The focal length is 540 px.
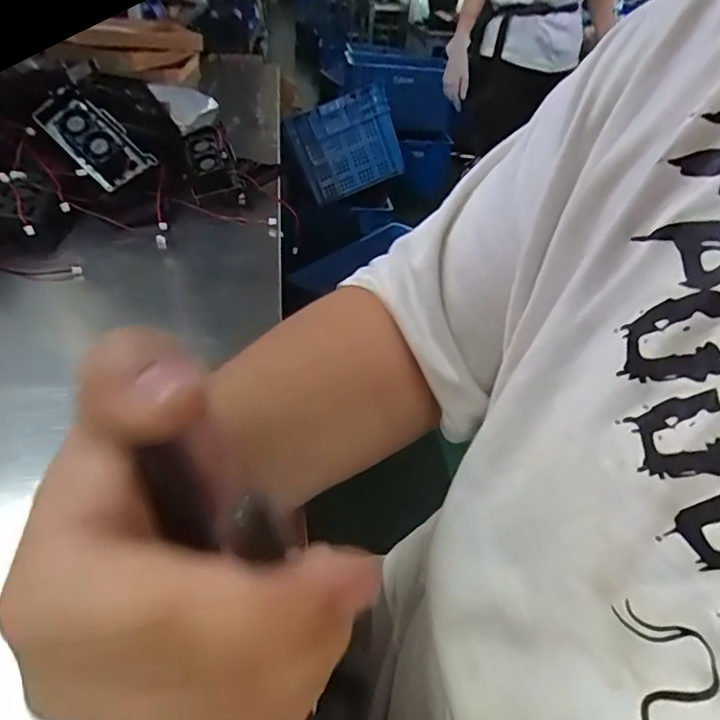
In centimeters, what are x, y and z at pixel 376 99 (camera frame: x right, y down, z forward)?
(5.7, -88.9, 182.5)

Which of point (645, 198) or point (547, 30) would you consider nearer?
point (645, 198)

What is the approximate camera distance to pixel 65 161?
0.649m

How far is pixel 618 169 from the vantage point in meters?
0.211

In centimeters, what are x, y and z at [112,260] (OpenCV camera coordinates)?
(-29.1, -11.7, 62.9)

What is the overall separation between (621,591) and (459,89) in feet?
5.288

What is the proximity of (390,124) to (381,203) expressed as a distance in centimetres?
27.3

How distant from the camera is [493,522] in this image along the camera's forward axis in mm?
257

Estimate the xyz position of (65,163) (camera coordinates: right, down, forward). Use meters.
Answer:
(-0.354, -0.236, 0.643)

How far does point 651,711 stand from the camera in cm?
19.2

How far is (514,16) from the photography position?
1478mm

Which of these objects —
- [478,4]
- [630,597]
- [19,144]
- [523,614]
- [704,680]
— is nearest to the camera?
[704,680]

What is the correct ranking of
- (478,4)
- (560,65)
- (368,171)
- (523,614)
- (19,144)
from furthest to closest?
(368,171), (560,65), (478,4), (19,144), (523,614)

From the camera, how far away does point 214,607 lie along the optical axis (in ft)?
0.335

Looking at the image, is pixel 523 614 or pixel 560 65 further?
pixel 560 65

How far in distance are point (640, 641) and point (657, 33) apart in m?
0.232

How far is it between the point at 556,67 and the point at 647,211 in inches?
69.79

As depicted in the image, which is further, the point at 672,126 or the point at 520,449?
the point at 520,449

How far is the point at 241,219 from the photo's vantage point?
69.1 cm

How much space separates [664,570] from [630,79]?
0.186 metres

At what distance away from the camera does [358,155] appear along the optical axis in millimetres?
1905

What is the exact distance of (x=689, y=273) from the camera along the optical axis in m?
0.188
